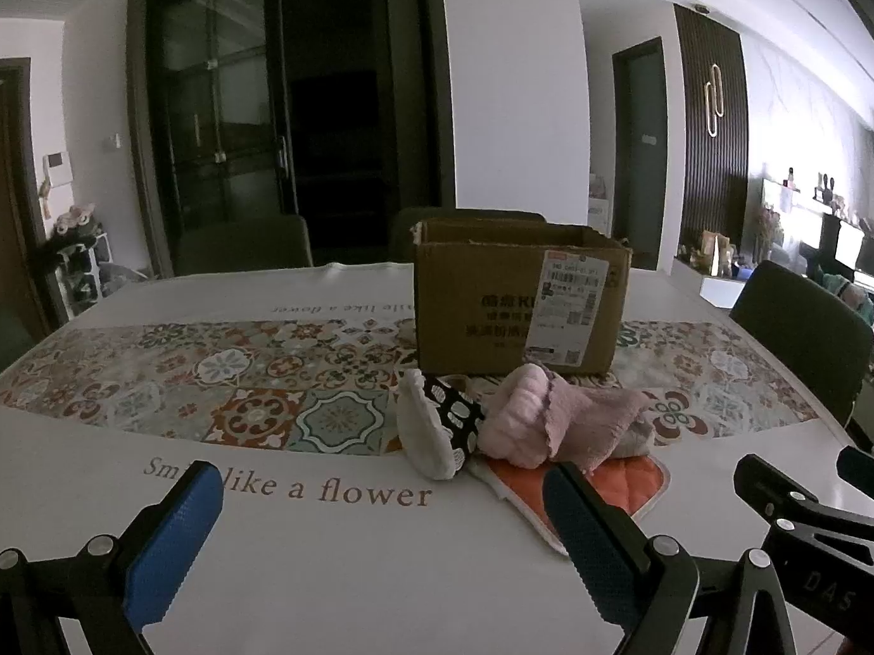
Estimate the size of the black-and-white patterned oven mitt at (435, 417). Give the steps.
True span ≈ 7.8 cm
Opposite edges: (412, 464), (451, 386)
Span in pixels = sqrt((451 - 412)^2 + (464 - 386)^2) = 87 px
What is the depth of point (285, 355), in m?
0.512
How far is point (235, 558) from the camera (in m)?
0.246
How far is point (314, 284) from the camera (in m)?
0.765
